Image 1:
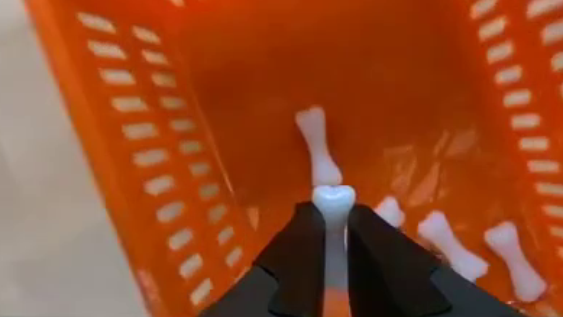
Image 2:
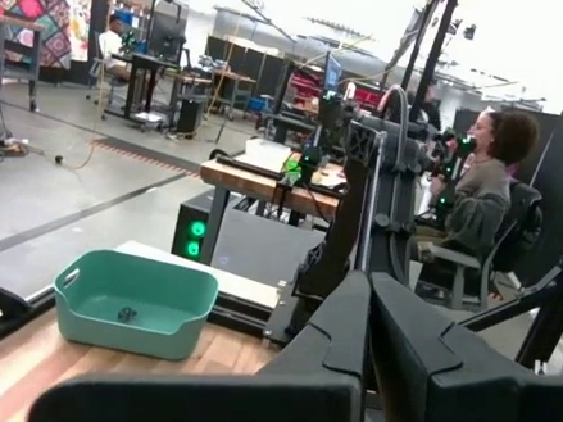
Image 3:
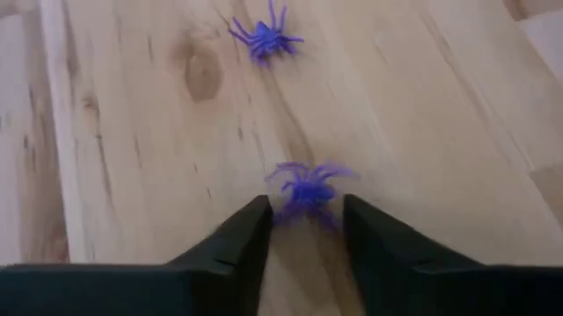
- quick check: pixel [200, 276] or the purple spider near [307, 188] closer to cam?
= pixel [200, 276]
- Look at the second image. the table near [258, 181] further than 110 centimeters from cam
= yep
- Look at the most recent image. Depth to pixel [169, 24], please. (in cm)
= 11.8
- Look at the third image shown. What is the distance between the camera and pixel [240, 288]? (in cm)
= 6.0
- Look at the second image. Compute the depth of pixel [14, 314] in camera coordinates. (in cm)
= 58.8
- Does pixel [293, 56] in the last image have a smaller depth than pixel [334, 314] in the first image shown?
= yep
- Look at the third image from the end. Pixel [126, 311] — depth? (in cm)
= 15.6
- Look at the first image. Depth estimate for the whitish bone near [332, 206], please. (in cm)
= 10.2
